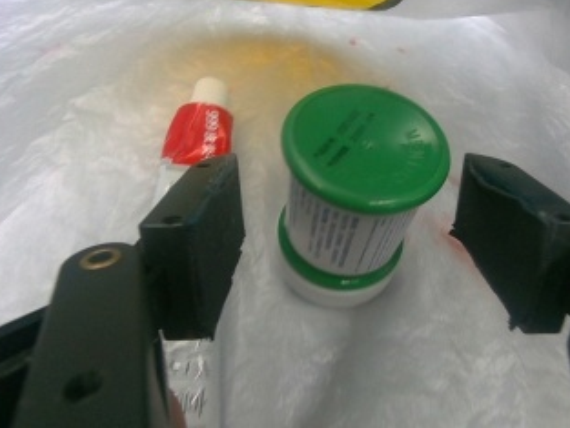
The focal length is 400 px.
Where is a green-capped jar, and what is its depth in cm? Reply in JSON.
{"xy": [357, 184], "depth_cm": 8.4}
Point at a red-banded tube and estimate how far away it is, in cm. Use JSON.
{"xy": [197, 139], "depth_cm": 13.3}
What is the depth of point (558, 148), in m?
0.183
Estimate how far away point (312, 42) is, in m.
0.202
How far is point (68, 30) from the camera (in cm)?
17.8
